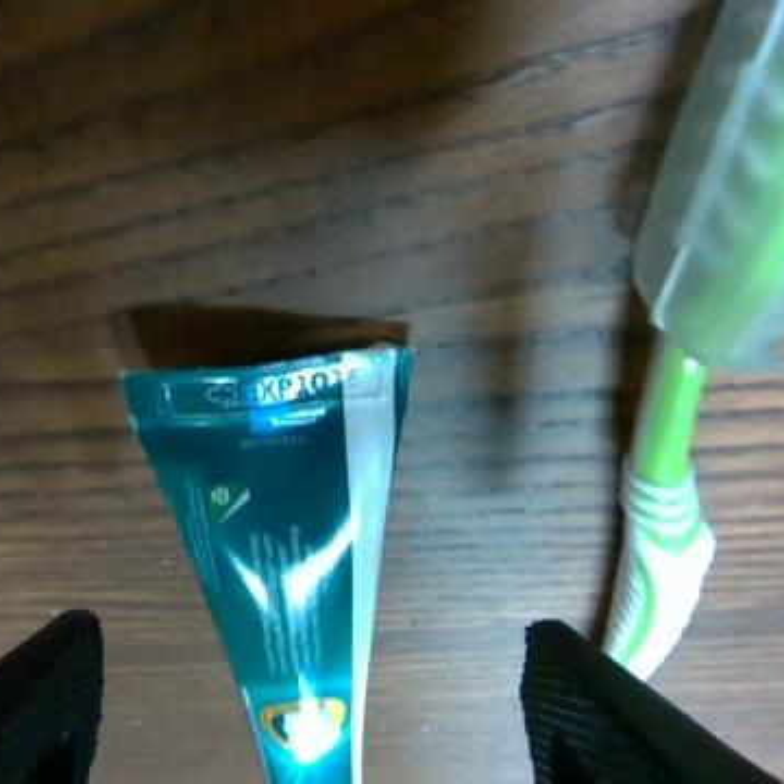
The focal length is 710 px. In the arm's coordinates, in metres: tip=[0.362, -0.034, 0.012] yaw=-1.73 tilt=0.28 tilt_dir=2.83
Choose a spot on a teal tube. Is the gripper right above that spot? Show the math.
Teal tube: at (268, 438)
Going straight down, the gripper lands at: (314, 643)
Error right in the picture: about -0.005 m
Error up in the picture: about 0.032 m
Picture right, in the arm's axes = (cos(yaw), sin(yaw)) = (cos(-1.73), sin(-1.73)) = (-0.159, -0.987)
Picture up, in the arm's axes = (-sin(yaw), cos(yaw)) = (0.987, -0.159)
Move = error right * picture right + error up * picture up = -0.005 * (-0.159, -0.987) + 0.032 * (0.987, -0.159) = (0.032, 0.000) m
New position = tip + move = (0.362, -0.034) + (0.032, 0.000) = (0.394, -0.034) m
Distance to move = sqrt(0.032^2 + 0.000^2) = 0.032 m
Lined up (within 0.02 m)? 0.032 >= 0.02, so no
